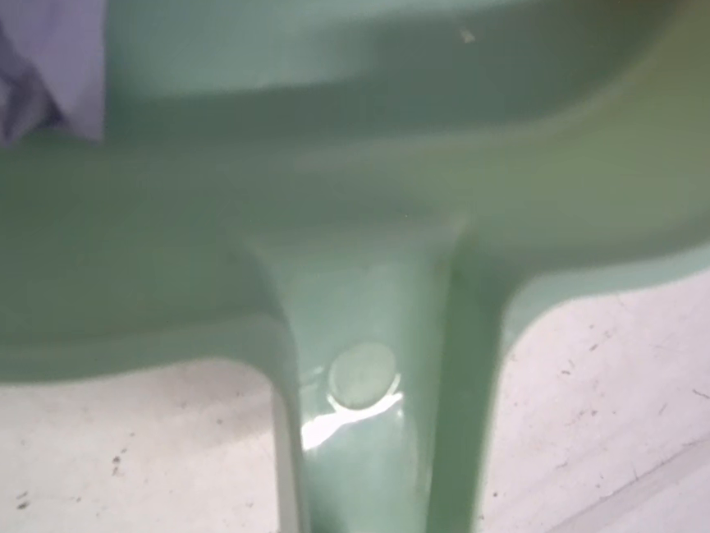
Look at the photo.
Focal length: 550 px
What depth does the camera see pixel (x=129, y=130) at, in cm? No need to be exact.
7 centimeters
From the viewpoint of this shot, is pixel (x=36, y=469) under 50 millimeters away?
No
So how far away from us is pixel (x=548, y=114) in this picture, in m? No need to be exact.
0.09 meters
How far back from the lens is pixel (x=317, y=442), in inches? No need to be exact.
3 inches
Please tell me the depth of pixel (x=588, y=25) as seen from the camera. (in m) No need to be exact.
0.08 meters
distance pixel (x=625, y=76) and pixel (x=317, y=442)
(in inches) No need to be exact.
3 inches
